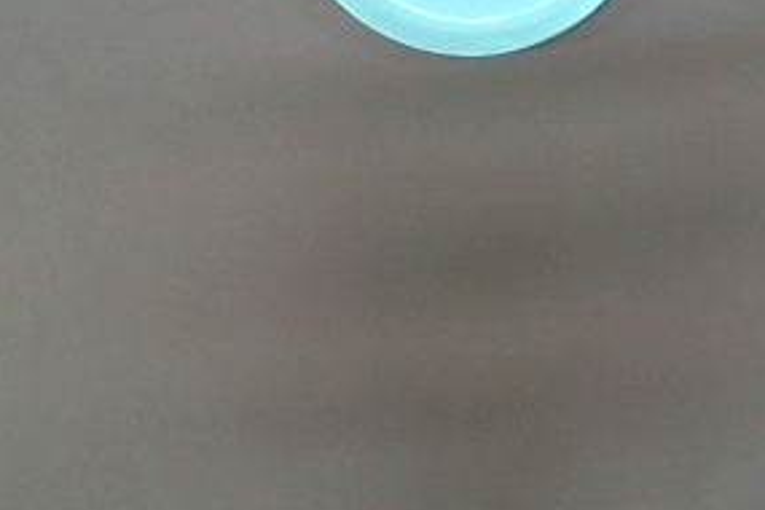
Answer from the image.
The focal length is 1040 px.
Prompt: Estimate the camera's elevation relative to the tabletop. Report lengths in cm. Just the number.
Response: 51.9

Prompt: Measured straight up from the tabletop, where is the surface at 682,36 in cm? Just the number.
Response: 0.0

